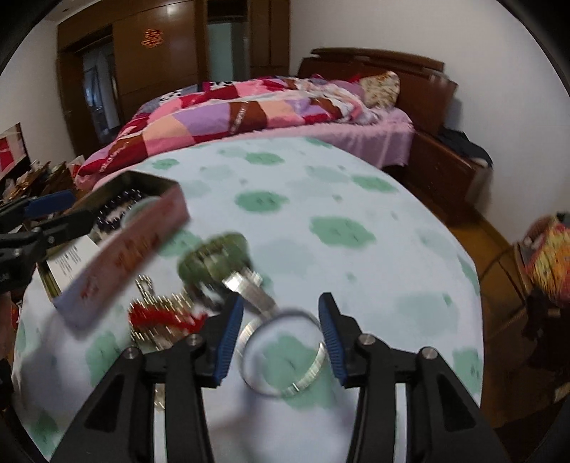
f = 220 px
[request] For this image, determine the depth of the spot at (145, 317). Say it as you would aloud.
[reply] fourteen centimetres
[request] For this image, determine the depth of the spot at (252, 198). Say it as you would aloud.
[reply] twenty-seven centimetres
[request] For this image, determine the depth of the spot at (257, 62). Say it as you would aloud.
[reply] two hundred thirty-nine centimetres
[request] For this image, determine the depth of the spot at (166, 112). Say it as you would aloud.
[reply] eighty-seven centimetres
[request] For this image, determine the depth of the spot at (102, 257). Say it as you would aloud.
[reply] fifteen centimetres
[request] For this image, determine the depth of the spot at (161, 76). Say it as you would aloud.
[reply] two hundred two centimetres
